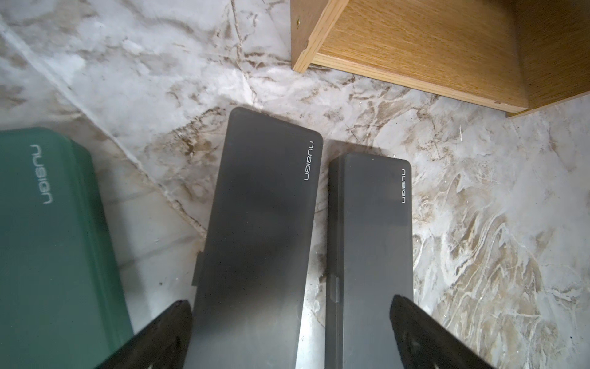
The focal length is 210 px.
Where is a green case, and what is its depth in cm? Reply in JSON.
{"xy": [64, 317], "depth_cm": 9.8}
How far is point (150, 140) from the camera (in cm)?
13.8
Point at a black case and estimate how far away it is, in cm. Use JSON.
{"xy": [369, 181], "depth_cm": 16.4}
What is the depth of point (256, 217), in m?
0.132
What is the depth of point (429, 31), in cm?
20.7
